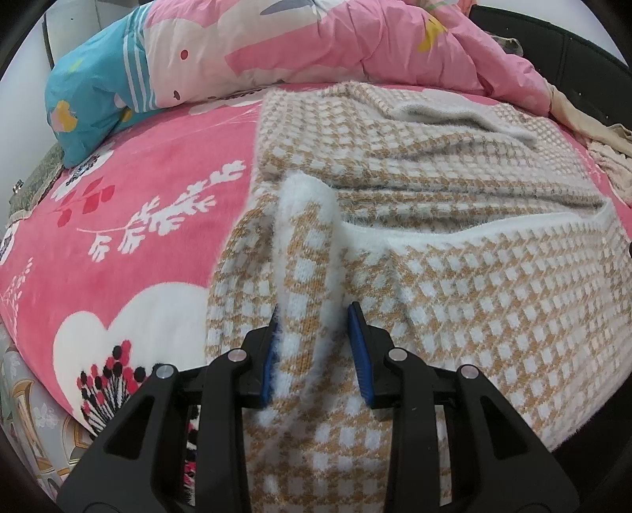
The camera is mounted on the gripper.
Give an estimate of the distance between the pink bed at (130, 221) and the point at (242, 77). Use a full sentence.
The pink bed at (130, 221) and the point at (242, 77) sit about 350 mm from each other.
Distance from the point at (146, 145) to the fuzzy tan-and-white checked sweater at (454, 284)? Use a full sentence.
The 3D distance between the fuzzy tan-and-white checked sweater at (454, 284) and the point at (146, 145) comes to 464 mm.
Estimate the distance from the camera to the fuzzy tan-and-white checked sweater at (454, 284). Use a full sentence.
The fuzzy tan-and-white checked sweater at (454, 284) appears at a camera distance of 105 mm.
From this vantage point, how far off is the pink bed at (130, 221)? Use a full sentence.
The camera sees the pink bed at (130, 221) at a depth of 183 mm.
